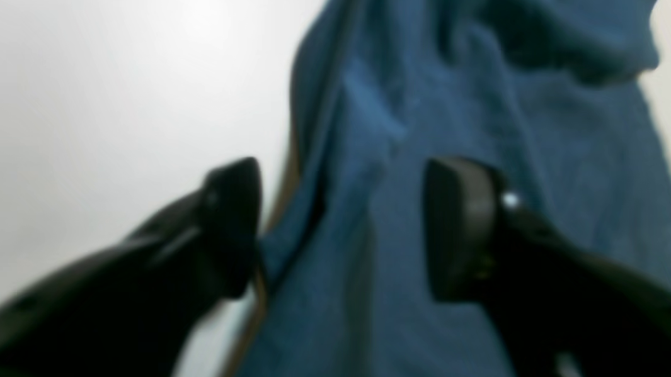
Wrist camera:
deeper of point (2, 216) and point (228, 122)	point (228, 122)
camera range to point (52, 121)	10 cm
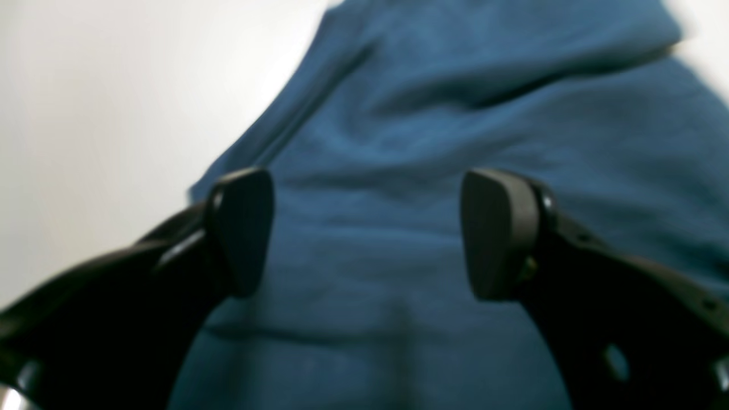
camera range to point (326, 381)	18 cm
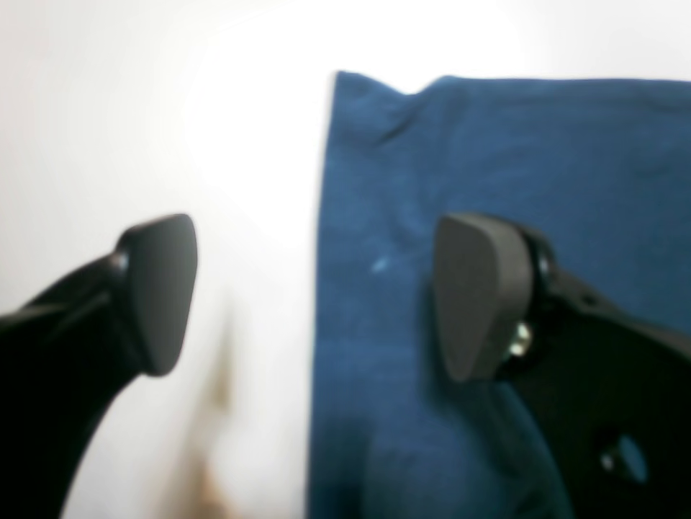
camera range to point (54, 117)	21 cm
